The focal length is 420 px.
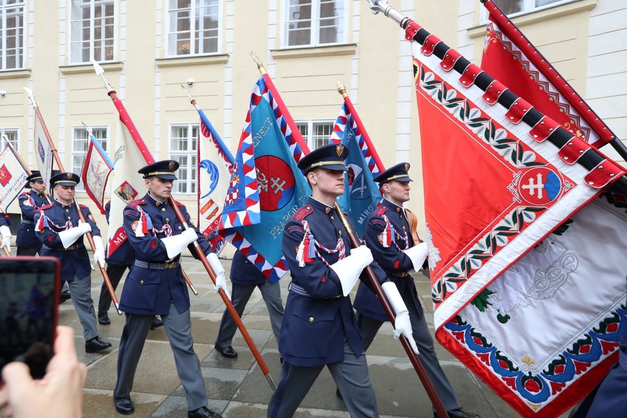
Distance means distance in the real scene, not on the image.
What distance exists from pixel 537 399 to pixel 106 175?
6.92 m

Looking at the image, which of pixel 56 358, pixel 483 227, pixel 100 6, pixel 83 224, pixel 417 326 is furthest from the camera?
pixel 100 6

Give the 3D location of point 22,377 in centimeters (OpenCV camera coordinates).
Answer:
(-49, 29, 72)

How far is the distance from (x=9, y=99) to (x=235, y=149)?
7.31 metres

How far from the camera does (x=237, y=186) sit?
3729 mm

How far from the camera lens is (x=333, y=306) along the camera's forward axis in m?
2.67

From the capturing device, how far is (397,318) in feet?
8.60

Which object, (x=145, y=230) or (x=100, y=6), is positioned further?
(x=100, y=6)

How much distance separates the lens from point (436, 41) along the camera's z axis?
2.23m

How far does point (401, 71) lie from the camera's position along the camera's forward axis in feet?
30.2

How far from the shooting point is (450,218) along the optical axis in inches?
85.7

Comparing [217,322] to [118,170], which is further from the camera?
[217,322]

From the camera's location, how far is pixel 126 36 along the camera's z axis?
1102 cm

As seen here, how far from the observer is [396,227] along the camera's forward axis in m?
3.57

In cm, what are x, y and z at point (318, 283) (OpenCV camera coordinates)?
(3, 43, 245)

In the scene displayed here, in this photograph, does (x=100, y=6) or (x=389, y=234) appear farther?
(x=100, y=6)

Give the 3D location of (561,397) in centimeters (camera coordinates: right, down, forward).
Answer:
(110, 84, 189)

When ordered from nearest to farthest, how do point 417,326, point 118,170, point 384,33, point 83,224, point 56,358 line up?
point 56,358 → point 417,326 → point 118,170 → point 83,224 → point 384,33

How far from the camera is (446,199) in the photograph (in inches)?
86.5

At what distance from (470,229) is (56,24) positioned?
44.2ft

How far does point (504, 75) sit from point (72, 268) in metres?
4.77

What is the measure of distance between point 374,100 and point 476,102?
7579mm

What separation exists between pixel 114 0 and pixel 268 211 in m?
10.4
